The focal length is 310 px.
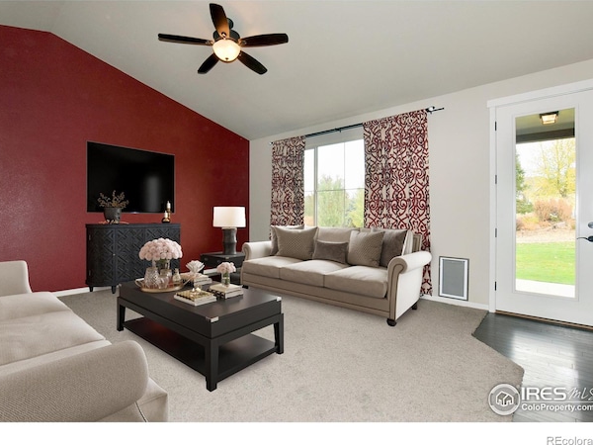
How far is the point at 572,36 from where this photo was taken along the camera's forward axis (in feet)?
9.21

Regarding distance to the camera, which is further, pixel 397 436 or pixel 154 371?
pixel 154 371

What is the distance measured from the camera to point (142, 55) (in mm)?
4175

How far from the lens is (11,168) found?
3.73m

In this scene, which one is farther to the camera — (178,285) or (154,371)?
(178,285)

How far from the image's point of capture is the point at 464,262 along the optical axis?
3814mm

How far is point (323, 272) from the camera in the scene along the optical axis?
3585mm

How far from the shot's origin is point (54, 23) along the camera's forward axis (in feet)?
12.5

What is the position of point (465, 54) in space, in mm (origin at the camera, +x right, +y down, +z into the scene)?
(1733, -1715, 3220)

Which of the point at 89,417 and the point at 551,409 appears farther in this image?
the point at 551,409

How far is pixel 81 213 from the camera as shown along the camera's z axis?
14.0 feet

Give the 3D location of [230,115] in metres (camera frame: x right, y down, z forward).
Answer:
(-1.14, -1.86, 5.41)

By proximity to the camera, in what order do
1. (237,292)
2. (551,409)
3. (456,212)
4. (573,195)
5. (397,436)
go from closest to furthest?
1. (397,436)
2. (551,409)
3. (237,292)
4. (573,195)
5. (456,212)

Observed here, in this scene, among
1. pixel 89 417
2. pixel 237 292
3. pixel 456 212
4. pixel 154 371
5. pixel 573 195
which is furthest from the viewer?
pixel 456 212

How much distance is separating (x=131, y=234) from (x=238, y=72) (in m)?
2.65

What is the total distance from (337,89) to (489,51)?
1.72 m

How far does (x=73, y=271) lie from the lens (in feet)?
13.8

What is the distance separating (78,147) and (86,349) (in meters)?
3.70

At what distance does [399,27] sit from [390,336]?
2921 millimetres

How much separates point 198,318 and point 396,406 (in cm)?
132

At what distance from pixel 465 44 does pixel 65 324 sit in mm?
4012

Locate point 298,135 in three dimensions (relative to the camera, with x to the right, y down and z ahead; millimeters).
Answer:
(40, -1519, 5493)

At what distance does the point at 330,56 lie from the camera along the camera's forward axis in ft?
11.7
